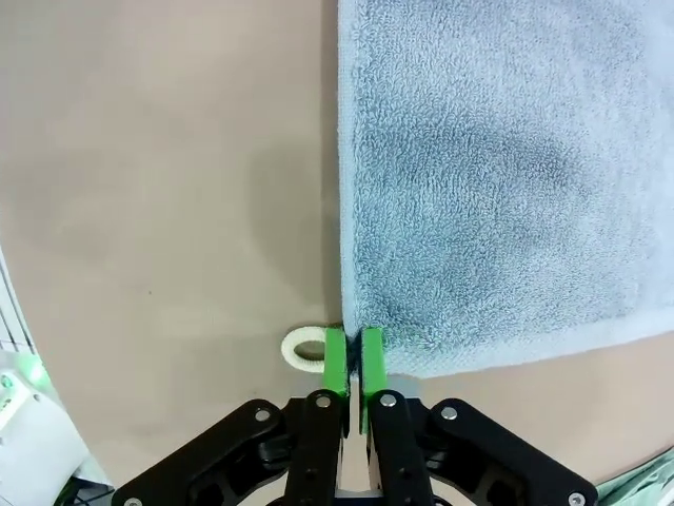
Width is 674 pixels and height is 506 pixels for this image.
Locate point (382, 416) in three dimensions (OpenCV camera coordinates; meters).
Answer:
(0.012, 0.043, 0.100)

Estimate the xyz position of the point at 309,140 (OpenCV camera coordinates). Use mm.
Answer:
(-10, -41, 127)

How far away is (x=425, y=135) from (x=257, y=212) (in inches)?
2.61

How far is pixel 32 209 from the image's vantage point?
5.03 inches

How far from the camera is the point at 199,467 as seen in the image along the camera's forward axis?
8.1 centimetres

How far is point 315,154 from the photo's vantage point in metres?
0.13

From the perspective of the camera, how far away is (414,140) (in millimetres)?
128

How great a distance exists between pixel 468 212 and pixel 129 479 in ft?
0.87

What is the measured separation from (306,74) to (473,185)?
7.2 centimetres

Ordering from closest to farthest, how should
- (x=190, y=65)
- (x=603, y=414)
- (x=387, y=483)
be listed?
(x=387, y=483) → (x=190, y=65) → (x=603, y=414)

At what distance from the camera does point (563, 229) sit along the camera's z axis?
0.15 meters

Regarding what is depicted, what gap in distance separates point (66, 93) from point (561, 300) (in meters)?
0.23

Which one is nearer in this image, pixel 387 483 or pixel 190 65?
pixel 387 483

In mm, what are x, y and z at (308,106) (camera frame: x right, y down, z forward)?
(-10, -52, 122)

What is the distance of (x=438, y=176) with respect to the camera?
0.439ft

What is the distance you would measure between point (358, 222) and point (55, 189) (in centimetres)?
12.6

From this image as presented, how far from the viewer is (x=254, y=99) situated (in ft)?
0.39

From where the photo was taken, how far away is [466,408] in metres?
0.10

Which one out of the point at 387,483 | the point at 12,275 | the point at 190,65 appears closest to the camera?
the point at 387,483

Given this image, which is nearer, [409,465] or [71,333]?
[409,465]

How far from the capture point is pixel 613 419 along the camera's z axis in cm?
21.2

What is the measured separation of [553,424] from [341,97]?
0.740 ft

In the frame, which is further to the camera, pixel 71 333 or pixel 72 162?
pixel 71 333
